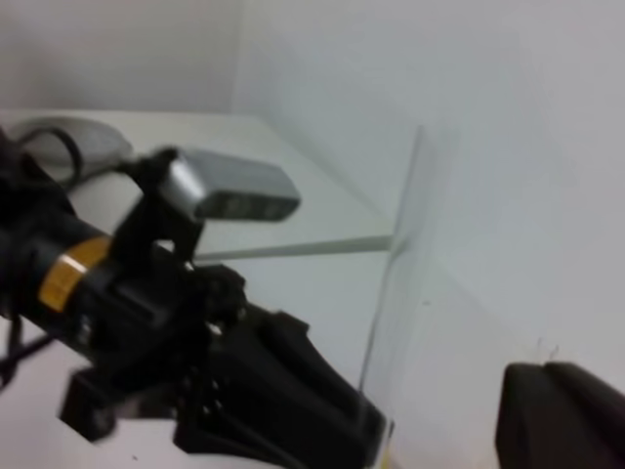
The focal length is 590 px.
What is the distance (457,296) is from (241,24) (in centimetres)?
83.7

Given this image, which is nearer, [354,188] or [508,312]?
[508,312]

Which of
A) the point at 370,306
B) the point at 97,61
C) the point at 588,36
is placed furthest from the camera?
the point at 97,61

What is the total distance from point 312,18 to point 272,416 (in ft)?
3.093

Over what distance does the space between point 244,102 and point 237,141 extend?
318 mm

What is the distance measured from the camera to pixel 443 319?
2.405 feet

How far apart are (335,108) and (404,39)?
0.215 metres

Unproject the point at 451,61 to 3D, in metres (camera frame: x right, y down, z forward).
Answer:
(0.190, -0.242, 0.759)

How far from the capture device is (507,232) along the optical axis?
72.0cm

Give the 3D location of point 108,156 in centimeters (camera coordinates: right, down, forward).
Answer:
(-29.6, -14.6, 91.7)

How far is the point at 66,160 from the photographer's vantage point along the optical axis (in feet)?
2.876

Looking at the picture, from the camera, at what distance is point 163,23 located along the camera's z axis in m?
1.224

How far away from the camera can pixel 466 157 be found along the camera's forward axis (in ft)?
2.504

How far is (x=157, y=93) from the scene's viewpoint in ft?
4.262

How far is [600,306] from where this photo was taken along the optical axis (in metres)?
0.614

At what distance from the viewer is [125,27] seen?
1.194m

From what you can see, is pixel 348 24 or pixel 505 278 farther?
pixel 348 24

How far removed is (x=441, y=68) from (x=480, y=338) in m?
0.349

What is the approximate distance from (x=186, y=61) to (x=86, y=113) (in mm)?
322

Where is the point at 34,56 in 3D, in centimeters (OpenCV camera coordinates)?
(-51.1, -37.5, 114.7)

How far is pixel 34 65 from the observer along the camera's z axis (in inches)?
45.50

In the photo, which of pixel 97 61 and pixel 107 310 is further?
pixel 97 61

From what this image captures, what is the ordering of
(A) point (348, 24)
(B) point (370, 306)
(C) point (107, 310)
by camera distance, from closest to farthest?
(C) point (107, 310), (B) point (370, 306), (A) point (348, 24)
